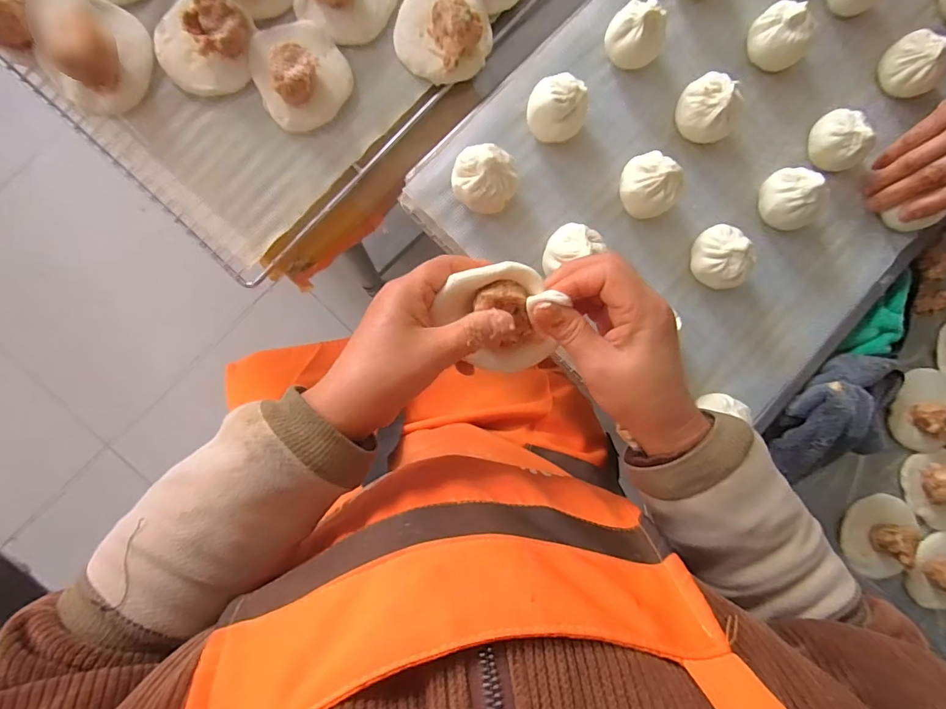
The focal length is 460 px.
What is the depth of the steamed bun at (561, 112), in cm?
39.7
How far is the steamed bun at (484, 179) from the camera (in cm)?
39.0
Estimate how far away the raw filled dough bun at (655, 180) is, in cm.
40.8
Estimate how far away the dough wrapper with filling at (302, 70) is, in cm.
39.5
